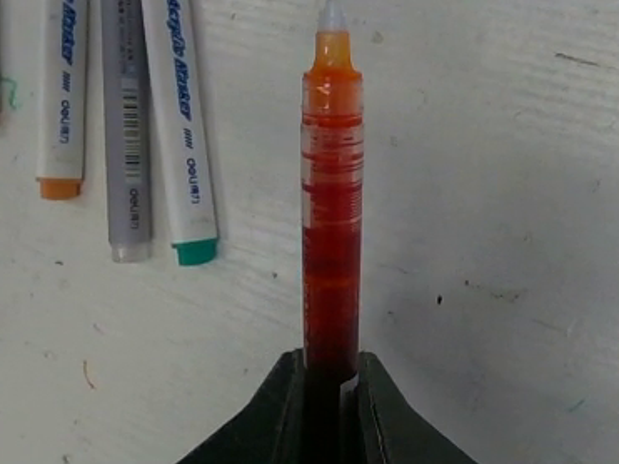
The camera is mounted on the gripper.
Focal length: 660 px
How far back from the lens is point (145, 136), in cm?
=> 18.9
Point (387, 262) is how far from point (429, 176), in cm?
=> 2.5
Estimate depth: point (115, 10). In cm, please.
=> 18.2
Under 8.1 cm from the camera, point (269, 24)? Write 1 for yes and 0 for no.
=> 0
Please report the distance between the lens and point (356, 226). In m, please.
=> 0.104
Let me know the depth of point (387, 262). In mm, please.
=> 172
